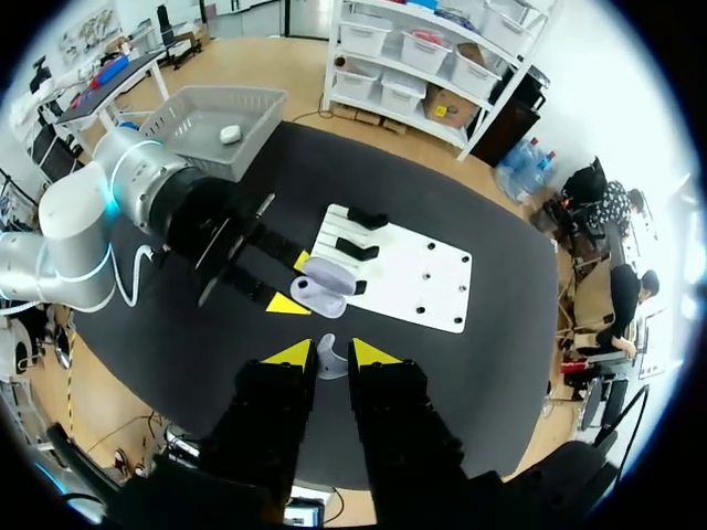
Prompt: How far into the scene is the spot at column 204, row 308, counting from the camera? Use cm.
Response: Estimated at 32.9 cm.

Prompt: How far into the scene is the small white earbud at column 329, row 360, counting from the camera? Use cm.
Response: Estimated at 10.3 cm.

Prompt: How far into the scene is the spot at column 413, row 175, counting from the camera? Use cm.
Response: Estimated at 47.2 cm.

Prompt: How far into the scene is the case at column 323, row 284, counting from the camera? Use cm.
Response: Estimated at 19.4 cm.

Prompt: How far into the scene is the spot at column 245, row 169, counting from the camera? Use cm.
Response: Estimated at 42.1 cm.

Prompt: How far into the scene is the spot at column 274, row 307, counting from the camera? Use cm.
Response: Estimated at 19.6 cm.

